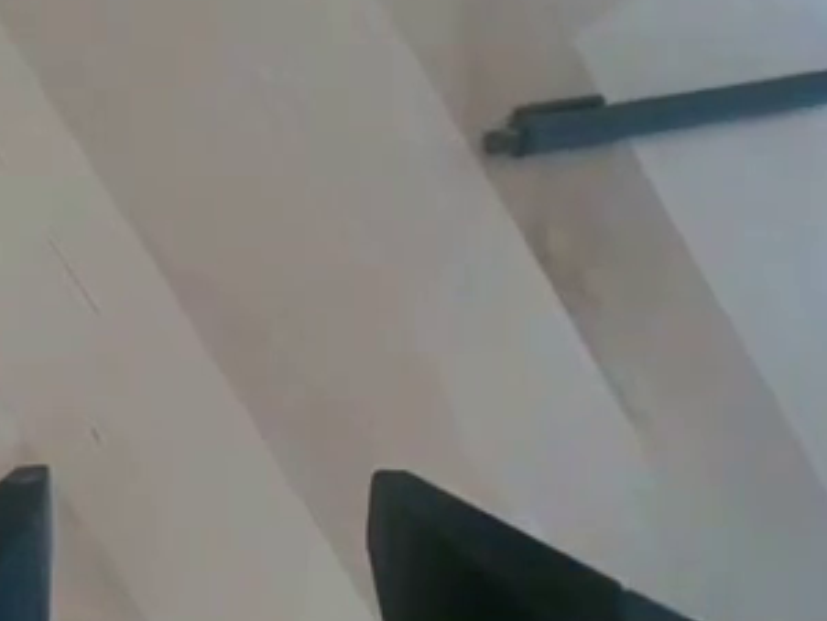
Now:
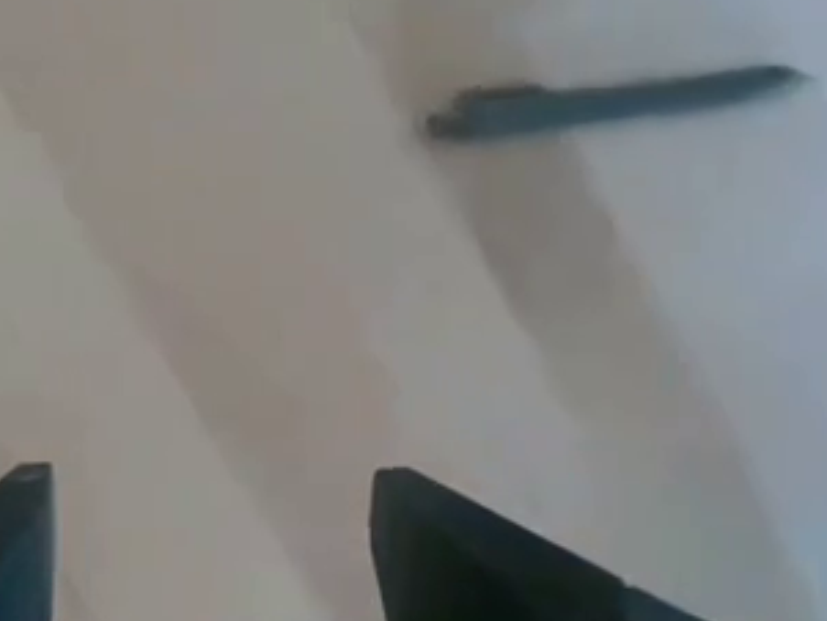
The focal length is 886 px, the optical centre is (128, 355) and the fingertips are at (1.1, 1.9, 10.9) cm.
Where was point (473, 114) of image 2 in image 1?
[528, 128]
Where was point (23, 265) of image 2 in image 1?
[78, 278]
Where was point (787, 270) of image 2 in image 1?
out of view
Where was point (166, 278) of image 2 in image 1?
[219, 292]
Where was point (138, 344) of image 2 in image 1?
[191, 356]
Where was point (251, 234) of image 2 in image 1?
[304, 251]
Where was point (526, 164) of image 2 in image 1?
[585, 177]
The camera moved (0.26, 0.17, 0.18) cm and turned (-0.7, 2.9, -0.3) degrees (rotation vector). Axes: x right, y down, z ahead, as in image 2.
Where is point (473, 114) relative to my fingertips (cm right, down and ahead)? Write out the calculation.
In image 1: (528, 128)
Lens distortion: small
Corrected for the turn = (528, 128) rotated by (0.7, -2.9, 0.3) degrees = (478, 123)
Disparity in y = 123 - 114 = 9 px, too small to triangulate
Depth ≈ 23.6 cm
Right of the camera = (x - centre x) * depth / focal length = (473 - 128) * 23.6 / 886 = 9.2 cm
Down from the camera = (y - centre y) * depth / focal length = (114 - 355) * 23.6 / 886 = -6.4 cm
From the fingertips = (right, down, depth) - fingertips = (9.2, -6.4, 23.6) - (1.1, 1.9, 10.9) = (8.1, -8.3, 12.7) cm
Between the fingers? no
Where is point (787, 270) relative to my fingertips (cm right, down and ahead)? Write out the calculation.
In image 1: out of view, so can't triangulate
Depth ≈ 27.1 cm
Right of the camera ≈ 20.4 cm
Down from the camera ≈ -2.6 cm
From the fingertips = (right, down, depth) - fingertips = (20.4, -2.6, 27.1) - (1.1, 1.9, 10.9) = (19.3, -4.5, 16.2) cm
Between the fingers? no
